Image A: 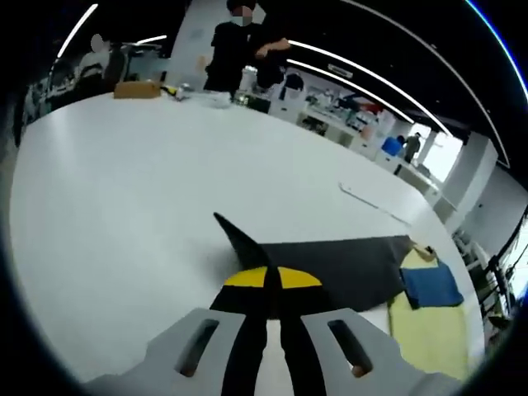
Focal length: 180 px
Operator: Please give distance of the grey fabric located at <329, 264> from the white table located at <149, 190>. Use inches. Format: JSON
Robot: {"value_in": 11.8}
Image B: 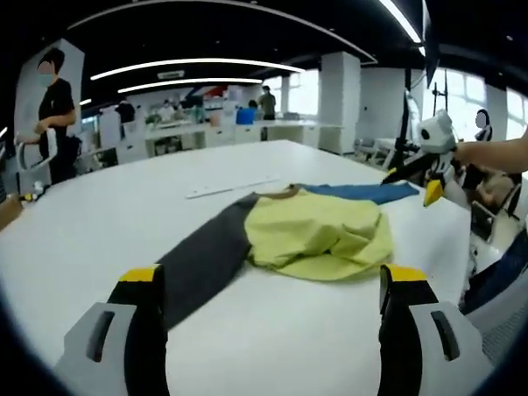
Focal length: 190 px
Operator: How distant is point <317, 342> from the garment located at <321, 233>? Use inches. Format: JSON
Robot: {"value_in": 6.1}
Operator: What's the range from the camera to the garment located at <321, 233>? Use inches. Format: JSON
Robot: {"value_in": 10.3}
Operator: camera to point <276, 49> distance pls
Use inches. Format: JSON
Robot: {"value_in": 137.5}
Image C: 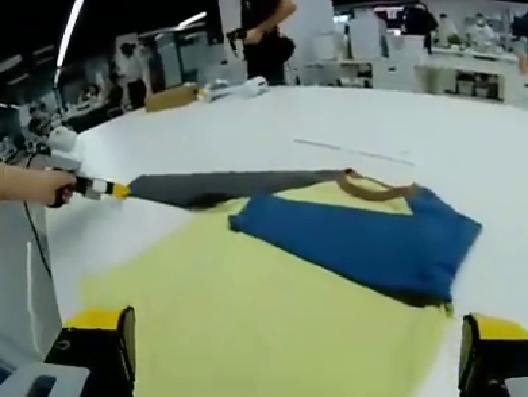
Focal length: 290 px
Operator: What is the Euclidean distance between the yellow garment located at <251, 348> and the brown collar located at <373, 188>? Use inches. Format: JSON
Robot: {"value_in": 11.0}
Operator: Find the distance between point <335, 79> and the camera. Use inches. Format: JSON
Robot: {"value_in": 113.1}
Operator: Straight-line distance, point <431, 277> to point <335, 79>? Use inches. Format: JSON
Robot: {"value_in": 119.7}
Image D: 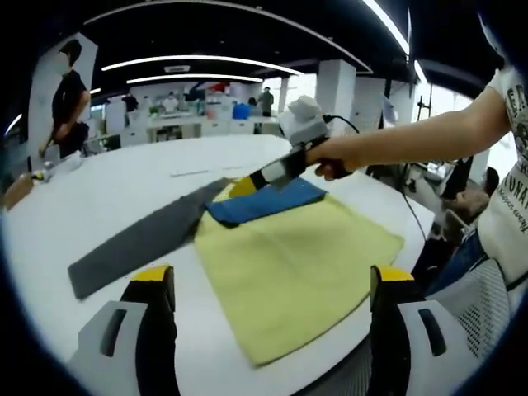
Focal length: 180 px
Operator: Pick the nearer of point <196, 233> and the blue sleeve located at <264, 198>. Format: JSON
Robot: {"value": "point <196, 233>"}
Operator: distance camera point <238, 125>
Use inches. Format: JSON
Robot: {"value_in": 94.3}
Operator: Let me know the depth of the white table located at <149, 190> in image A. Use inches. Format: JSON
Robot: {"value_in": 9.2}
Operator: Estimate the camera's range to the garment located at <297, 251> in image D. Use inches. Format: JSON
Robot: {"value_in": 10.6}
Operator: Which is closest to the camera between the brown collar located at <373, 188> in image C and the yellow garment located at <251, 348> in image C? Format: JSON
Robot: {"value": "yellow garment"}
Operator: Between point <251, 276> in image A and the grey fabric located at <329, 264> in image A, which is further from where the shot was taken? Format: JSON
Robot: {"value": "grey fabric located at <329, 264> in image A"}
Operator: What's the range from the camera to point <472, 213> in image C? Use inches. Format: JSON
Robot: {"value_in": 11.7}
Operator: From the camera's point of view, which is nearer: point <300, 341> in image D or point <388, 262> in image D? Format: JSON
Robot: {"value": "point <300, 341> in image D"}
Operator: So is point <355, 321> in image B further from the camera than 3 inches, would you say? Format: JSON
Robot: {"value": true}
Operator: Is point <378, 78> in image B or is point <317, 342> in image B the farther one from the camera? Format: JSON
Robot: {"value": "point <378, 78> in image B"}
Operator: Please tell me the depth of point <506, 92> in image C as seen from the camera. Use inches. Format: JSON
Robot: {"value_in": 56.3}
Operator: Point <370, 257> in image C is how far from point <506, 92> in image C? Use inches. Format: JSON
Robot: {"value_in": 85.7}
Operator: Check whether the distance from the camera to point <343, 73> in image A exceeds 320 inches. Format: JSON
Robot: {"value": false}
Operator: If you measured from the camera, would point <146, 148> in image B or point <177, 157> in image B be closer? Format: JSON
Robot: {"value": "point <177, 157> in image B"}
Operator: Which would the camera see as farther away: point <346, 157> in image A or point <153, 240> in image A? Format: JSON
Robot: {"value": "point <346, 157> in image A"}
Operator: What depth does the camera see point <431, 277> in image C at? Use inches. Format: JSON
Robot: {"value_in": 9.4}
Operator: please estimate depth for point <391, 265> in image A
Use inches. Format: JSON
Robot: {"value_in": 9.7}
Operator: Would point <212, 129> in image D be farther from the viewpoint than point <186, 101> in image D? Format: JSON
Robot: {"value": false}
